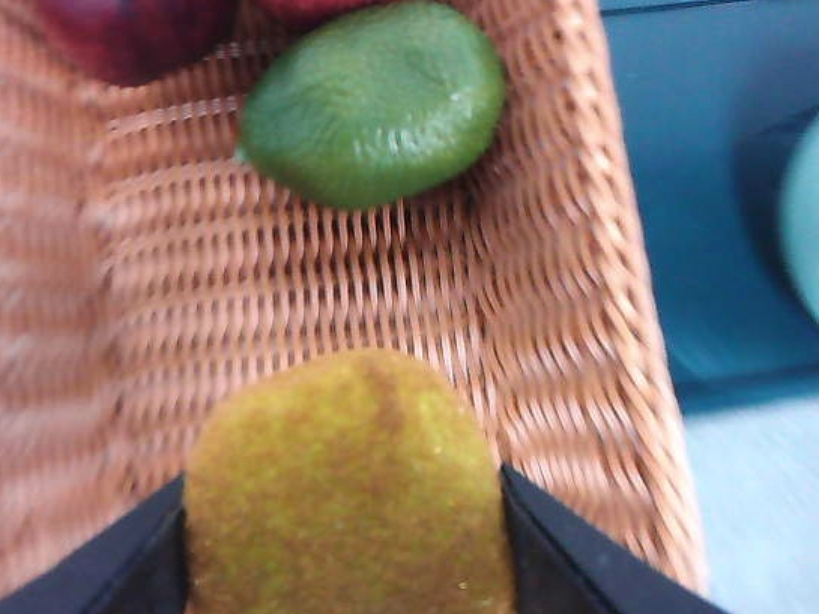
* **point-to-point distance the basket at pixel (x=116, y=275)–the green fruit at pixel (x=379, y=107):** 10.8 cm
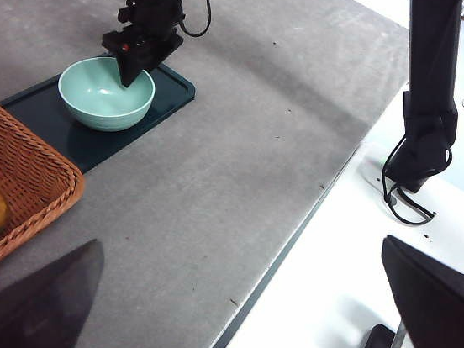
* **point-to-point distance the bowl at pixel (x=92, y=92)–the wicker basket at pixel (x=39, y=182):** 17.5 cm
